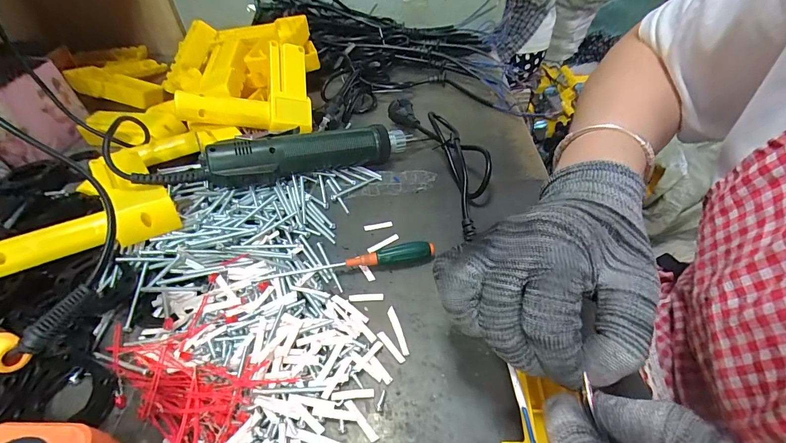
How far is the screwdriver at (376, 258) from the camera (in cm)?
30.8
